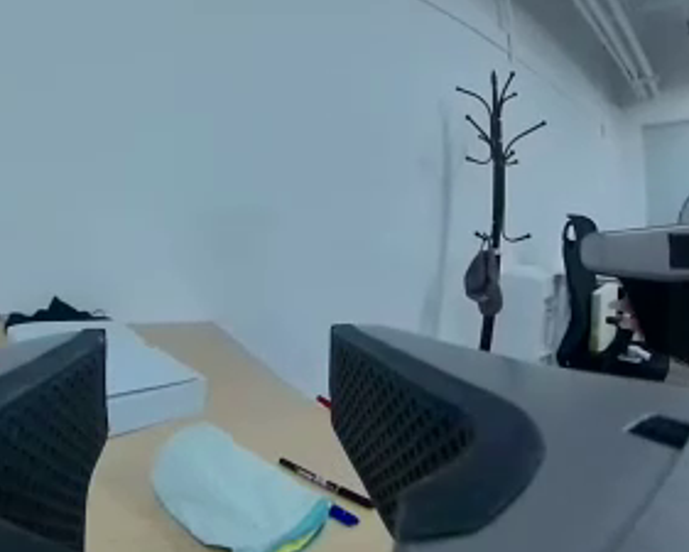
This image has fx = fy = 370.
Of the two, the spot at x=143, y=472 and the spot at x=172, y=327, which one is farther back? The spot at x=172, y=327
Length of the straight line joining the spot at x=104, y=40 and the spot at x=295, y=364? 114.7 cm
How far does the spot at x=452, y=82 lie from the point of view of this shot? 166.4 cm
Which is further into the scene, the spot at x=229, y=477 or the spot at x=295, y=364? The spot at x=295, y=364
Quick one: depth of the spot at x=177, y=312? 97.3 cm
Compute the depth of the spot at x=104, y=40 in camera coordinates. 65.8 cm
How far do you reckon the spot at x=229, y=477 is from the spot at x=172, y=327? 65.3 cm
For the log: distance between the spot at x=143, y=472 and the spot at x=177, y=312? 60.5 cm
